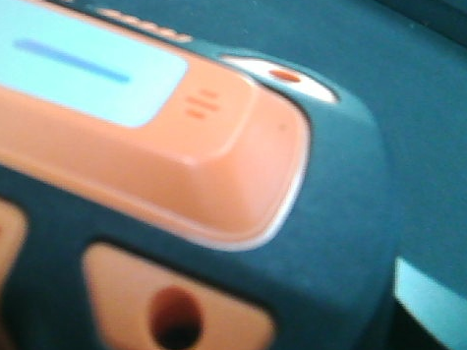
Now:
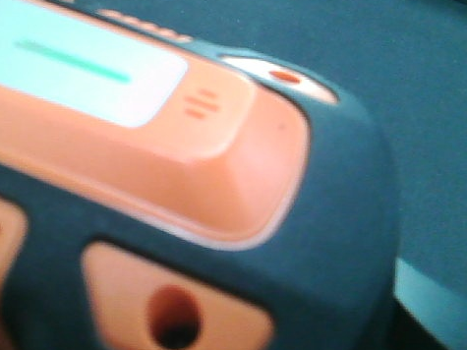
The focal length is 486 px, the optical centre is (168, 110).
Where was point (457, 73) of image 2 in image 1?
[451, 112]
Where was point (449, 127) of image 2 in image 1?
[439, 164]
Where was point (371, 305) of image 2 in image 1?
on the gripper
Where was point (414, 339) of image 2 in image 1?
on the gripper
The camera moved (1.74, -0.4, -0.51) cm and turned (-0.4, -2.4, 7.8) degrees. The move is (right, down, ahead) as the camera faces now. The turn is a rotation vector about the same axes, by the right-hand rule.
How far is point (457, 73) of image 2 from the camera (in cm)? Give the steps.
Same point in image 1: (451, 112)
Lens distortion: small
Without the rotation = (451, 112) rotated by (0.4, 2.4, -7.8) degrees = (476, 68)
Disparity in x = 476 − 457 = 19 px
Pixels from centre = 476 − 168 = 308 px
Depth = (focal length × move right − pixels from centre × move ahead) ÷ disparity = (486 × 1.74 − 308 × (-0.51)) ÷ 19 = (845.64 − (-157.08)) ÷ 19 = 1002.72 ÷ 19 = 52.8 cm
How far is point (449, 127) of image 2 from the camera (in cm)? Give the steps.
Same point in image 1: (439, 164)
Lens distortion: small
Without the rotation = (439, 164) rotated by (0.4, 2.4, -7.8) degrees = (471, 122)
Disparity in x = 471 − 449 = 22 px
Pixels from centre = 471 − 168 = 303 px
Depth = (focal length × move right − pixels from centre × move ahead) ÷ disparity = (486 × 1.74 − 303 × (-0.51)) ÷ 22 = (845.64 − (-154.53)) ÷ 22 = 1000.17 ÷ 22 = 45.5 cm
